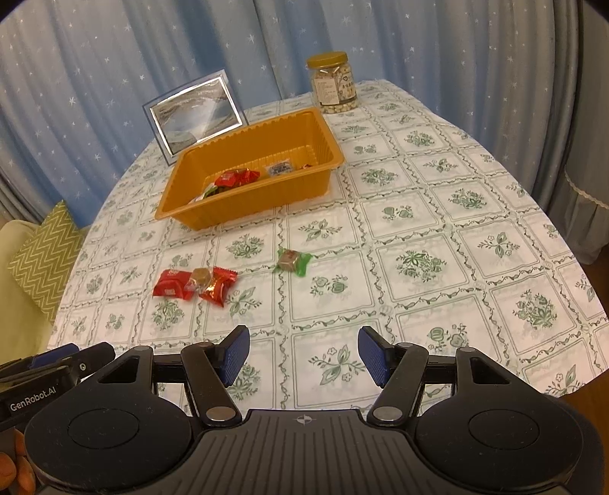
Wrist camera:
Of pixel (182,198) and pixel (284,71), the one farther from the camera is pixel (284,71).
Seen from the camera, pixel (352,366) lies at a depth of 23.1 cm.
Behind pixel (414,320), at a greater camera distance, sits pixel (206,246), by 14.1 cm.
